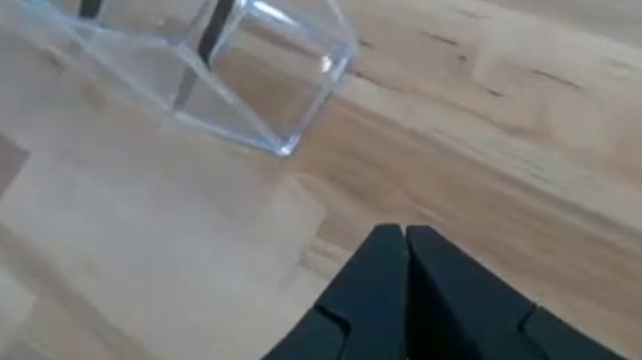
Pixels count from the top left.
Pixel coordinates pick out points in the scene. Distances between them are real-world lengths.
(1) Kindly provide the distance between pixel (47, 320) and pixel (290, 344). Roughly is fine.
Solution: 0.22 m
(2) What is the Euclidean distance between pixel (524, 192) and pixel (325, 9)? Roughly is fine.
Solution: 0.11 m
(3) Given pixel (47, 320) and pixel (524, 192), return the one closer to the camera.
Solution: Pixel (524, 192)
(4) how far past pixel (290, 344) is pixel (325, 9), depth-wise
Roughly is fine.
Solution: 0.20 m
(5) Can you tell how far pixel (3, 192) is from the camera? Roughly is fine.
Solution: 0.28 m
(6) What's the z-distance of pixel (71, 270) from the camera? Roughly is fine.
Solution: 0.26 m
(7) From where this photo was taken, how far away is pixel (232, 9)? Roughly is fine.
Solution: 0.28 m
